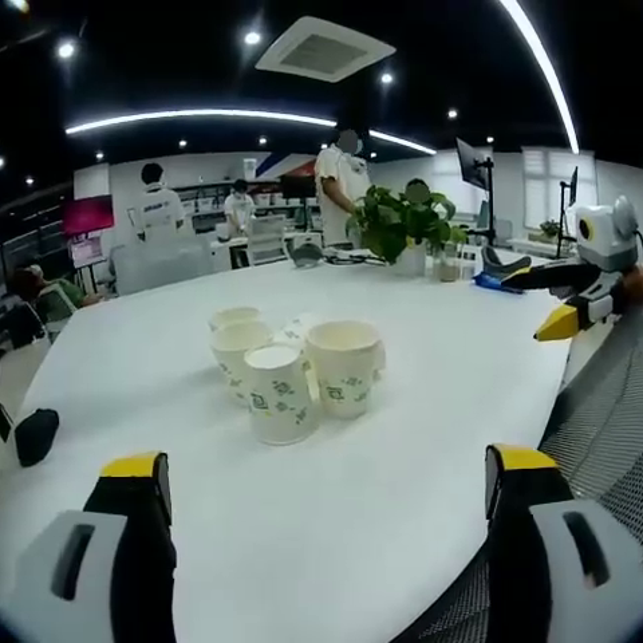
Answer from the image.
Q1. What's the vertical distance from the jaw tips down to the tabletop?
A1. 11.4 centimetres

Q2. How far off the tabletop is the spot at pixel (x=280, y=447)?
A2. 0.0 centimetres

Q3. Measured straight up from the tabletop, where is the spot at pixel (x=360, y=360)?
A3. 7.6 centimetres

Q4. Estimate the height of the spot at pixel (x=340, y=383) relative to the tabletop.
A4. 5.1 centimetres

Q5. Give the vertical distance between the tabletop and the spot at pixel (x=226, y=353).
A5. 8.0 centimetres

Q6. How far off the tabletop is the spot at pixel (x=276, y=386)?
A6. 6.7 centimetres

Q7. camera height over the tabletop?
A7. 20.6 centimetres

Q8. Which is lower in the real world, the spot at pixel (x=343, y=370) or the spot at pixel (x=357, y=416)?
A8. the spot at pixel (x=357, y=416)

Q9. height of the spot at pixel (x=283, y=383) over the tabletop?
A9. 6.9 centimetres

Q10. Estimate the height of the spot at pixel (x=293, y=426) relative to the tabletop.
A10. 2.0 centimetres

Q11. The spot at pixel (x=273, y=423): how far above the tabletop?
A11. 2.7 centimetres

